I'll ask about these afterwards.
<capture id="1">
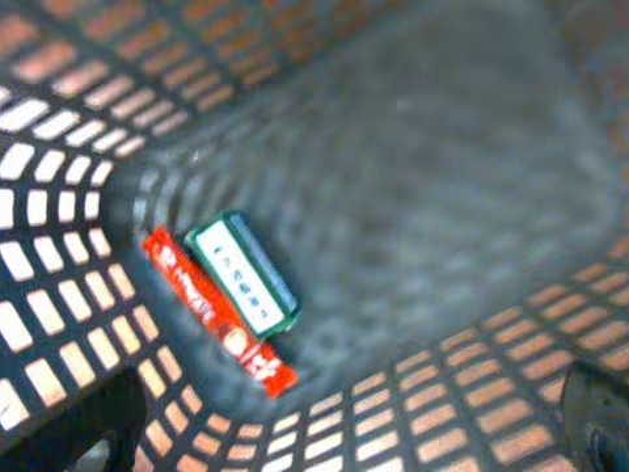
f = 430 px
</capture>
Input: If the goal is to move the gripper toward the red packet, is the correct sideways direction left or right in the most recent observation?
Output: Left
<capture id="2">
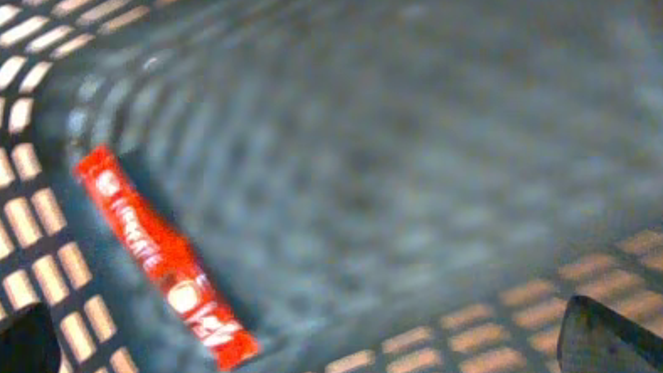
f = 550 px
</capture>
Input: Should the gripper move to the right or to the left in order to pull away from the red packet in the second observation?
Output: Right
